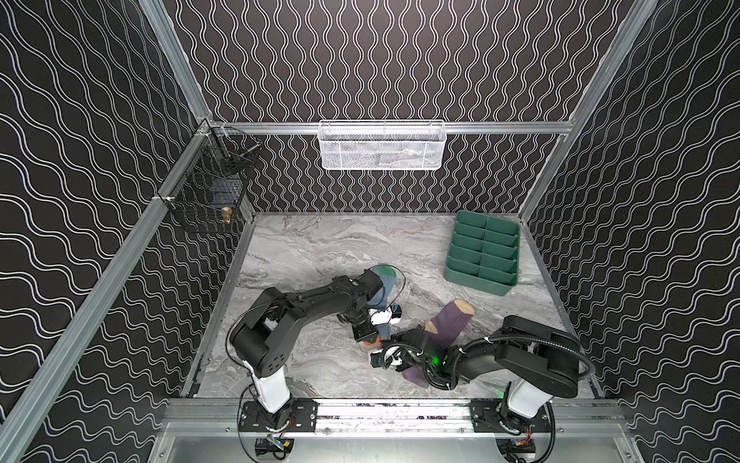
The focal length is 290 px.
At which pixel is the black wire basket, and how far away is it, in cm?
(209, 189), 93.6 cm
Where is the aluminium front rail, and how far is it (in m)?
(436, 419), 0.769 m
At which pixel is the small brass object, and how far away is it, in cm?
(227, 212), 82.9 cm
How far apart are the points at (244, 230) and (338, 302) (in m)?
0.802
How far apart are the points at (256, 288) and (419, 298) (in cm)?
57.2
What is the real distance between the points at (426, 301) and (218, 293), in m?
0.740
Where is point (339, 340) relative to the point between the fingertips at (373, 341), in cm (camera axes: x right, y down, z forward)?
-10.4, 0.5, 1.7
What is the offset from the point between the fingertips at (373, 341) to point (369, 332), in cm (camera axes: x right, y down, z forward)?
-1.2, -5.4, -9.2
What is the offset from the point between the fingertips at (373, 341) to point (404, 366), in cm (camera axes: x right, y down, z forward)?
8.6, 4.6, -7.2
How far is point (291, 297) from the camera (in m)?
0.528
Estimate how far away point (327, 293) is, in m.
0.603
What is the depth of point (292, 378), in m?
0.825
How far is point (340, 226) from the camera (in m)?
1.189
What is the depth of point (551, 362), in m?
0.466
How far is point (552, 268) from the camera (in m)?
1.079
